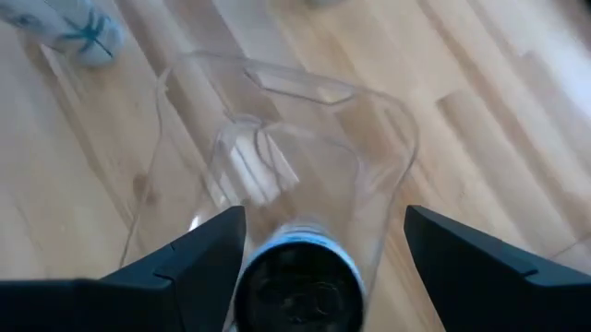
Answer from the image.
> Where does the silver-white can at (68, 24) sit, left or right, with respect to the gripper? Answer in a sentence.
In the photo, the silver-white can at (68, 24) is found to the left of the gripper.
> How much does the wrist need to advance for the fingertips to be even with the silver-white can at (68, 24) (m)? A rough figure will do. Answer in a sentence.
Projected onto the approach axis, the distance from the fingertips to the silver-white can at (68, 24) comes to 0.17 metres.
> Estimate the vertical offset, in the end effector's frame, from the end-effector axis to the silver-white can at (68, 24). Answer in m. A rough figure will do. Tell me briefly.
Move 0.08 metres up.
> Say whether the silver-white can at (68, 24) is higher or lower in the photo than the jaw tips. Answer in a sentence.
In the photo, the silver-white can at (68, 24) appears higher than the jaw tips.
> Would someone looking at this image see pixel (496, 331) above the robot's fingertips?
No.
